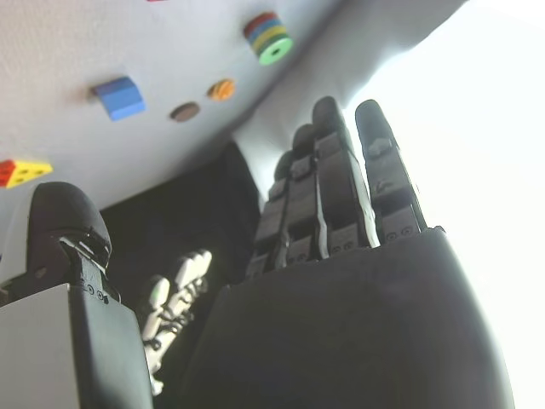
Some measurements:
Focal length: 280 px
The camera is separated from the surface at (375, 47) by 37.5 cm.
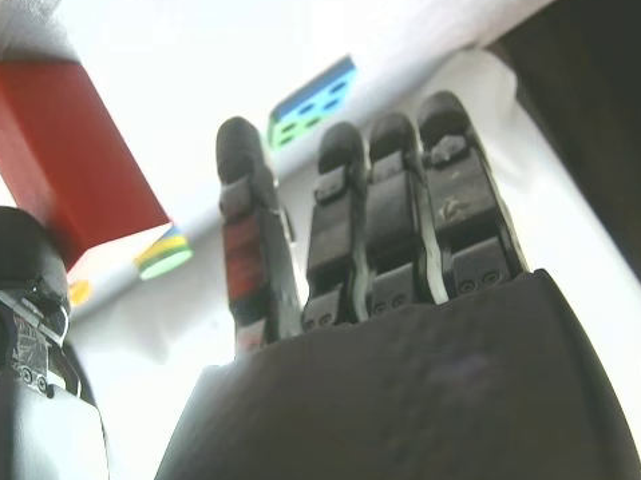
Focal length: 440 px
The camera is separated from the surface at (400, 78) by 33.9 cm.
